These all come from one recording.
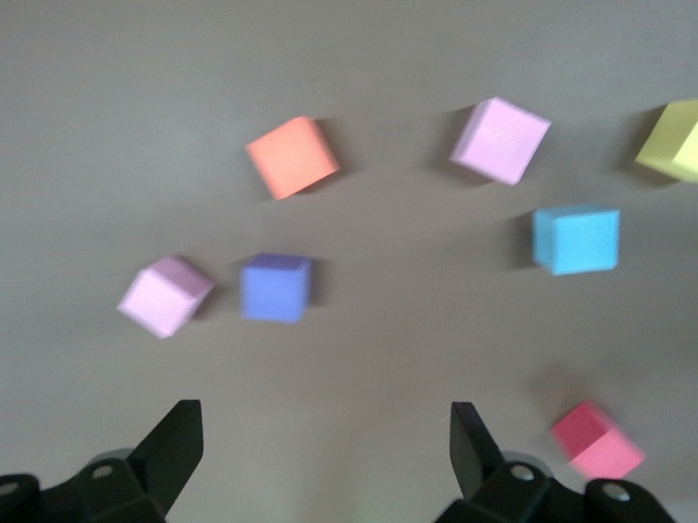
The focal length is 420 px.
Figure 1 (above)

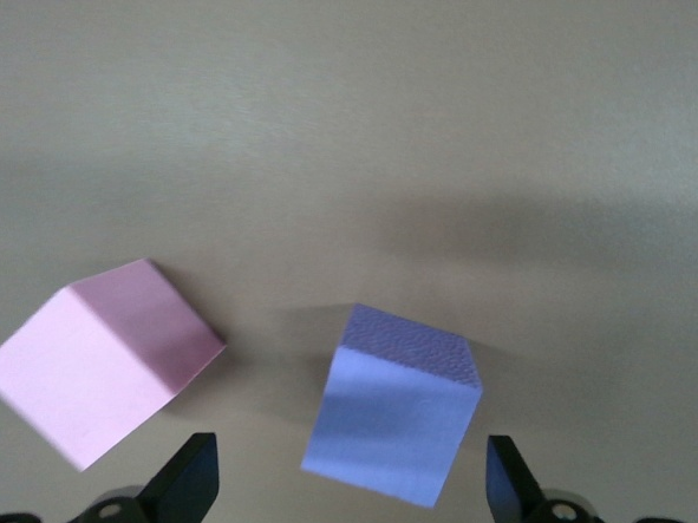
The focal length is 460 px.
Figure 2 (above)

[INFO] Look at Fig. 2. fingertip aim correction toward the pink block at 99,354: Left: 0.104 metres, up: 0.033 metres.
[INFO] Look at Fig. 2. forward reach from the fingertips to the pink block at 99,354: 0.023 metres.
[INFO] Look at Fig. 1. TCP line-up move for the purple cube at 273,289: Left: 0.076 metres, up: 0.011 metres.
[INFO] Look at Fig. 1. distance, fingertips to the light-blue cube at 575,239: 0.363 metres.
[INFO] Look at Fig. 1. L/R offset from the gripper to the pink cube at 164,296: Left: 0.199 metres.
